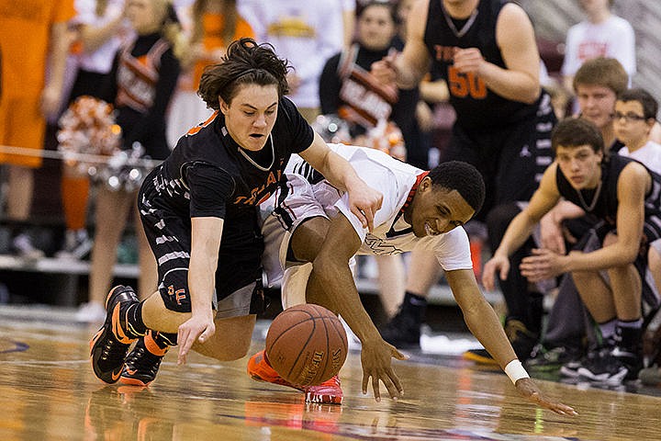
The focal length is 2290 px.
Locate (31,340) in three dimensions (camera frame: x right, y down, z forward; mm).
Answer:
(-1517, 608, 11633)

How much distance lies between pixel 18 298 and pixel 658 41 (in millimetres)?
6751

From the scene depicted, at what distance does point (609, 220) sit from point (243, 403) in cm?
492

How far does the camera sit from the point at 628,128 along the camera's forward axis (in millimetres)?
12359

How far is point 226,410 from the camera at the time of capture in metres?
6.83

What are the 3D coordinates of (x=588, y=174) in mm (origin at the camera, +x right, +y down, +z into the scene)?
(1274, -229, 11336)

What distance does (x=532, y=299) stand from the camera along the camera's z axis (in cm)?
1319

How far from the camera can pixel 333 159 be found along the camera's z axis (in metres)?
8.30

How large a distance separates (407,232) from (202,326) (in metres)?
1.69

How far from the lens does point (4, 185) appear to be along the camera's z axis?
56.6ft

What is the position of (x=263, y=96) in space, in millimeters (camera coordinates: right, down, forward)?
(-222, -409, 7539)

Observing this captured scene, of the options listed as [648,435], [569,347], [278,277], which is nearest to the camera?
[648,435]

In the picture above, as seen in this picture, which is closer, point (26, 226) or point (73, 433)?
point (73, 433)

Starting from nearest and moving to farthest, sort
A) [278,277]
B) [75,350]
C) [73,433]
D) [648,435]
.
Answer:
[73,433] → [648,435] → [278,277] → [75,350]

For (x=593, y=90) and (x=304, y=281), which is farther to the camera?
(x=593, y=90)

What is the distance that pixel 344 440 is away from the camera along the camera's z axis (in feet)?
18.9

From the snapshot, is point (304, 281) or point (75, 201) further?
point (75, 201)

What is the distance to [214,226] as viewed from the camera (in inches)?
289

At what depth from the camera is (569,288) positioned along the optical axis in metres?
13.1

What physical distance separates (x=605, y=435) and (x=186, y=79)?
1027 centimetres

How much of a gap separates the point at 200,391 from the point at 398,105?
8843 mm

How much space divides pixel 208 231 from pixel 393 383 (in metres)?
0.80

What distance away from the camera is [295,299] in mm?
9023
